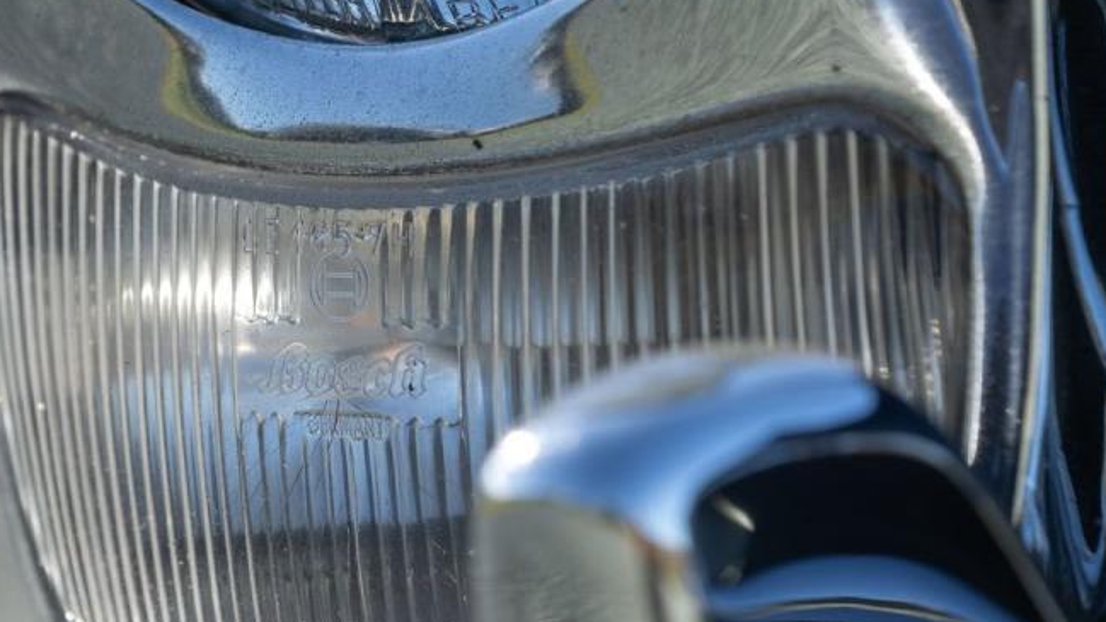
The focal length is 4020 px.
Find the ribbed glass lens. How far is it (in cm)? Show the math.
Pixel: (370, 416)
Edge pixels: (40, 547), (946, 198)
Size in pixels = √((946 − 40)² + (547 − 198)²) = 971 px
True size ≈ 17.0 cm
Depth = focal length × true size / size in pixels = 4020 × 17.0 / 971 = 70.4 cm
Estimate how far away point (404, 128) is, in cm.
67.1
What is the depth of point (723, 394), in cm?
54.5
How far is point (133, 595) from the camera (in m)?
0.736
